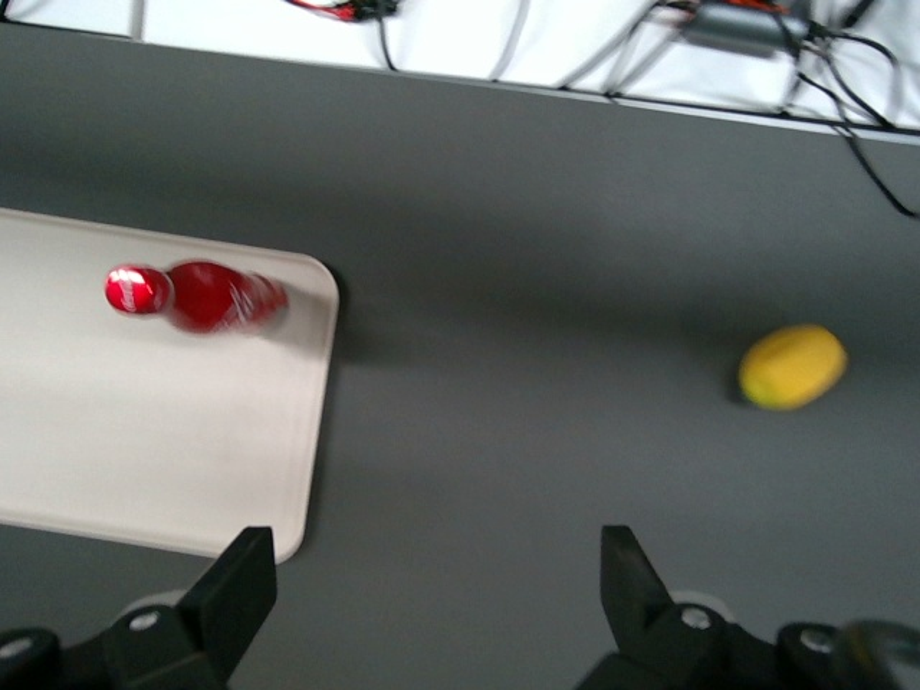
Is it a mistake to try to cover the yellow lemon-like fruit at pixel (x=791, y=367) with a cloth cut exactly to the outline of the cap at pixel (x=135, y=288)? Yes
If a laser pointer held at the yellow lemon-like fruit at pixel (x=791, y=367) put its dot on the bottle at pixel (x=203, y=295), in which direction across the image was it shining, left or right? Left
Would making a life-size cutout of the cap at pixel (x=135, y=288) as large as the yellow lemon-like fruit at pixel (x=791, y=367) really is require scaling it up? Yes
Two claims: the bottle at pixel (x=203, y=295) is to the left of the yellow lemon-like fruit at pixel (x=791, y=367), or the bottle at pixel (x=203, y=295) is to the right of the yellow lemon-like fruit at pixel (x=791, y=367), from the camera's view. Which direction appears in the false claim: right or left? Right
